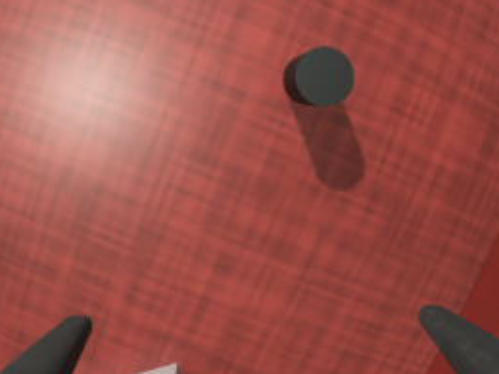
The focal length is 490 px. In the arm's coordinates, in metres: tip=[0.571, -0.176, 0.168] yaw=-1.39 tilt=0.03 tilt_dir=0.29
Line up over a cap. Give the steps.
Cap: at (319, 77)
Where the gripper would land: (242, 235)
Error right in the image: about 0.023 m
Error up in the image: about 0.060 m
Image right, in the arm's axes = (cos(yaw), sin(yaw)) = (cos(-1.39), sin(-1.39)) = (0.180, -0.984)
Image up, in the arm's axes = (-sin(yaw), cos(yaw)) = (0.984, 0.180)
Move = error right * image right + error up * image up = 0.023 * (0.180, -0.984) + 0.060 * (0.984, 0.180) = (0.063, -0.012) m
New position = tip + move = (0.571, -0.176) + (0.063, -0.012) = (0.634, -0.188) m
Distance to move = sqrt(0.063^2 + (-0.012)^2) = 0.064 m
Lined up before the move (within 0.02 m)? 0.064 >= 0.02, so no
